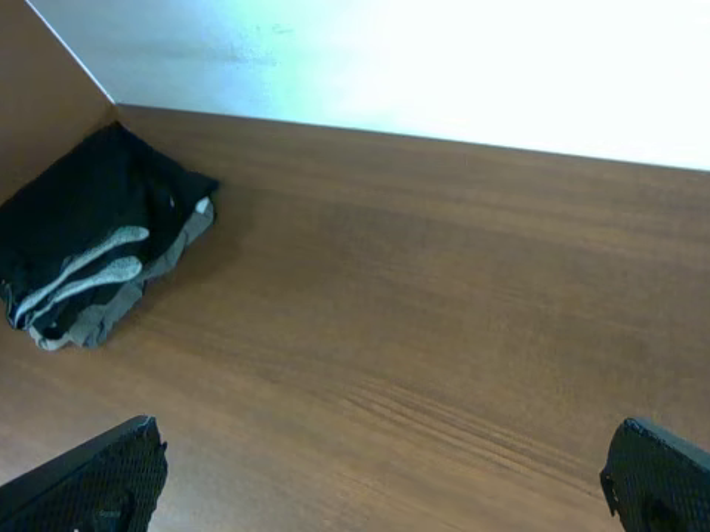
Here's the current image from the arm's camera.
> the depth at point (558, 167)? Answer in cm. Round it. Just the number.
63
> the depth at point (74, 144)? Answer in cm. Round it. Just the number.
100
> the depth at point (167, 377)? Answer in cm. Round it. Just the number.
63
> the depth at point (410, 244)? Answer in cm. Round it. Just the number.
63
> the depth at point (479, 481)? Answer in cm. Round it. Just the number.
46
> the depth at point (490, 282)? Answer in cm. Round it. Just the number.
57
